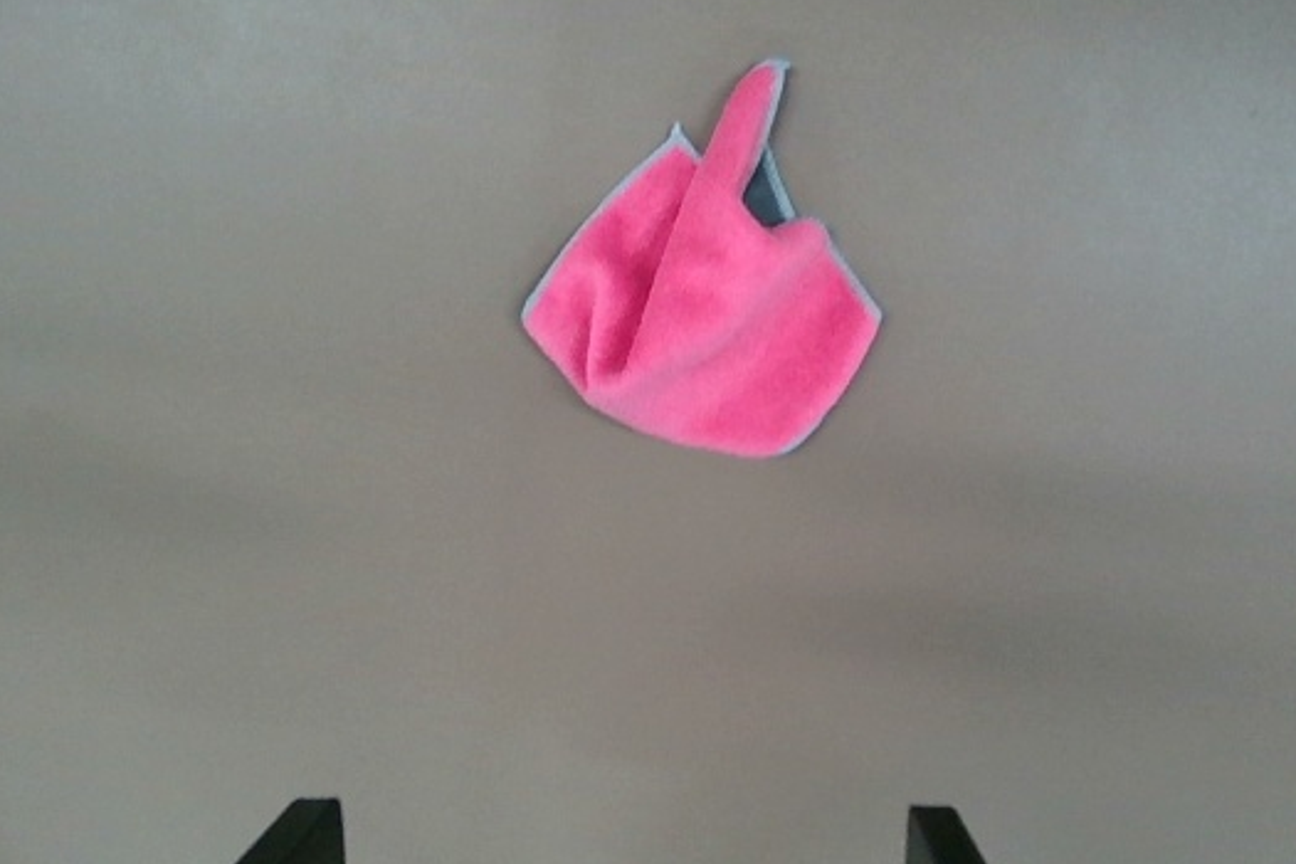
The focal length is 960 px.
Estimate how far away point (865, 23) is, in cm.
50.8
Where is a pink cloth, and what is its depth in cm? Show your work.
Location: (709, 327)
Edges: (627, 177), (845, 384)
Span in the image = √((845 − 627)² + (384 − 177)²) = 301 px
Real span ≈ 17.0 cm
Distance from the camera = focal length × real span ÷ span in the image = 960 × 17.0 ÷ 301 = 54.2 cm
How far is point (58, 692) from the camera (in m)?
0.606
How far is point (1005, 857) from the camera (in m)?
0.655
